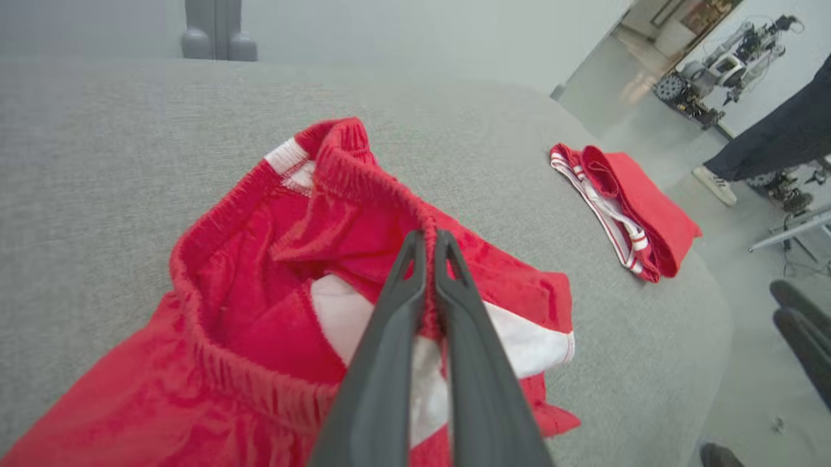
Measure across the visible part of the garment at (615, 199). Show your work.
Actual span ≈ 18.4 cm
Edge pixels: (560, 143), (680, 266)
Span in the image = √((680 - 560)² + (266 - 143)²) = 172 px
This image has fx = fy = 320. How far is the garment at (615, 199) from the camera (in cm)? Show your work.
Distance = focal length · actual span / span in the image = 320 · 18.4 / 172 = 34.2 cm
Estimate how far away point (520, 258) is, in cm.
25.7
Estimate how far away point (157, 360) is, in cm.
12.6
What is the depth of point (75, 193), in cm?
15.3
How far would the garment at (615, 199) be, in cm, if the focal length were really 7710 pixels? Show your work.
Distance = focal length · actual span / span in the image = 7710 · 18.4 / 172 = 824.8 cm
